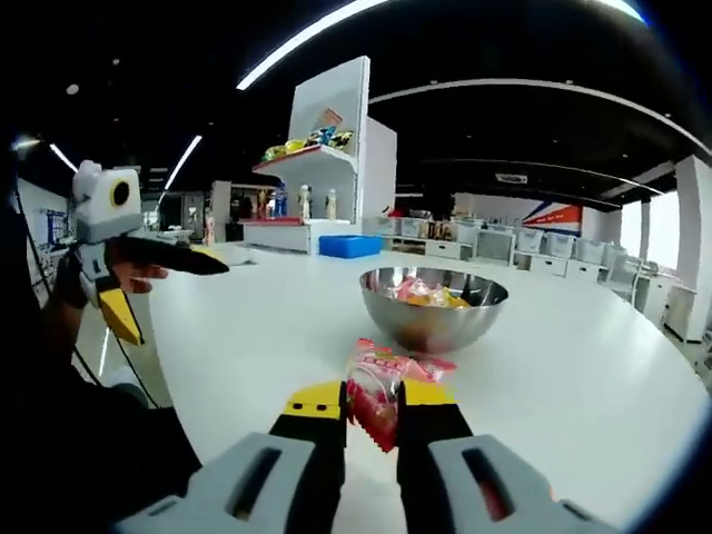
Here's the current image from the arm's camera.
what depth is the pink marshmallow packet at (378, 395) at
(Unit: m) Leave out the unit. 0.098
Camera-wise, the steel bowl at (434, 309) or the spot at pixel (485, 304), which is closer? steel bowl at (434, 309)
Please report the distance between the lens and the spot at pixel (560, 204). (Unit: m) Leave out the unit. 5.639
